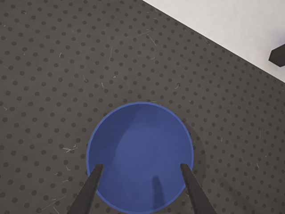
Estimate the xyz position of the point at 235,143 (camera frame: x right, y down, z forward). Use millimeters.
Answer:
(168, 66, 260)

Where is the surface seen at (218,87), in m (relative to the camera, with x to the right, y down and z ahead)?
(0.142, -0.037, 0.270)

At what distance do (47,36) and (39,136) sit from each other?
15.9cm

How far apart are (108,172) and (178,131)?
0.119 m

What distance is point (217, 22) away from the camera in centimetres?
120.4

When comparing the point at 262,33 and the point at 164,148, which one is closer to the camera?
the point at 164,148

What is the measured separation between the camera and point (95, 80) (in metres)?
0.237

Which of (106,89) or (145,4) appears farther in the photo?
(145,4)

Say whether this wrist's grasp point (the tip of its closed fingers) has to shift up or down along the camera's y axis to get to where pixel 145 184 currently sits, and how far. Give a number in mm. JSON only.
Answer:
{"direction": "down", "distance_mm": 58}

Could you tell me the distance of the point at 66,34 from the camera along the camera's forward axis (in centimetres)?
23.9

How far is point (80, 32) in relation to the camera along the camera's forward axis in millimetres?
244

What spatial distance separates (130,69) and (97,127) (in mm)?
116

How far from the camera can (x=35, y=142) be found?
0.212 m

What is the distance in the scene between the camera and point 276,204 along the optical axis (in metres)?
0.257

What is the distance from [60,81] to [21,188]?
0.530 ft

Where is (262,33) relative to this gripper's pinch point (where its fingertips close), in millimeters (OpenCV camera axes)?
(1046, -695, 1117)

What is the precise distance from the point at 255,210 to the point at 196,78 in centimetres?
25.1

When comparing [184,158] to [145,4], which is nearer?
[184,158]

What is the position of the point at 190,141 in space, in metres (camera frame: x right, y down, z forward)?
(0.069, 0.049, 0.206)

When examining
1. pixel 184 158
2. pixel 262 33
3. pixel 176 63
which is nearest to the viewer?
pixel 184 158

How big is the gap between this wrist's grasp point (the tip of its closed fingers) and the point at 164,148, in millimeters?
99

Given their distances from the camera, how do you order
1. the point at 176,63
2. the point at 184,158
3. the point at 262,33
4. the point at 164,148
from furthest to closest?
the point at 262,33 > the point at 176,63 > the point at 164,148 > the point at 184,158

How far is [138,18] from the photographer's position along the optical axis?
263mm

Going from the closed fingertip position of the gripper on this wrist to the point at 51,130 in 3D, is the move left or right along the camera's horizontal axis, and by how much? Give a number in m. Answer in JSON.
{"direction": "left", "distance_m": 0.137}

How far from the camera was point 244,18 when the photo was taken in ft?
4.115

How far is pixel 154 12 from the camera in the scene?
0.270 m

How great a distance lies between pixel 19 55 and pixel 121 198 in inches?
10.29
